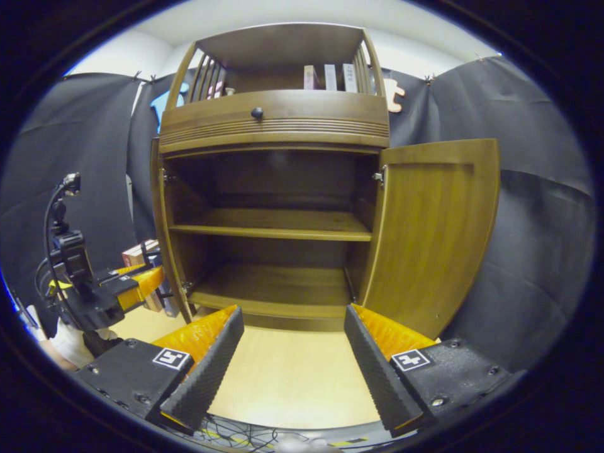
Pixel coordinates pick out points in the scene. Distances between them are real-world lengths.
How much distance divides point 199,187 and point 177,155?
0.251 m

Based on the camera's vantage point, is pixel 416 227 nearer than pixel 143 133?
Yes

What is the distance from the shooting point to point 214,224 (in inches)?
20.62

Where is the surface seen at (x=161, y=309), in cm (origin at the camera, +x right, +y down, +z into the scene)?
(-51.6, 34.6, 54.9)

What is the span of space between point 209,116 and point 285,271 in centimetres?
70.1

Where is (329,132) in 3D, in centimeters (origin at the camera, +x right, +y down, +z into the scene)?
(6.1, -22.6, 38.3)

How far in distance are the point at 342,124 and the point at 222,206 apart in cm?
62.3

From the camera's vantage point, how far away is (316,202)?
0.819 meters

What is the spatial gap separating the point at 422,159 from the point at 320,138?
215mm

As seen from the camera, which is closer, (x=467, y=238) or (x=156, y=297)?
(x=467, y=238)

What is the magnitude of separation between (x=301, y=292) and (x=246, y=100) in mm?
678

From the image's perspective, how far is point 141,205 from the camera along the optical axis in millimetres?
862

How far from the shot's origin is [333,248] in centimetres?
86.8

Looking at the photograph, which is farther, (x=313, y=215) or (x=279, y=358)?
(x=313, y=215)

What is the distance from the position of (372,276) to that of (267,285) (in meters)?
0.399

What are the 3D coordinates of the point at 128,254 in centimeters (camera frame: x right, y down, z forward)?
(-55.6, 9.8, 46.4)

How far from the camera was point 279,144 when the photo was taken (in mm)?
398

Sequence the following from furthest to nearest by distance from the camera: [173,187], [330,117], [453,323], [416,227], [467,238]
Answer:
[453,323]
[173,187]
[330,117]
[416,227]
[467,238]

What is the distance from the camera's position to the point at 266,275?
778 millimetres

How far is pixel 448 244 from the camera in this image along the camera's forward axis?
0.714ft

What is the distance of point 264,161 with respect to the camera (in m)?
0.772

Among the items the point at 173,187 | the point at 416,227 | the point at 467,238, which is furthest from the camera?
the point at 173,187

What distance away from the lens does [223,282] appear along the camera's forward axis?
0.696m
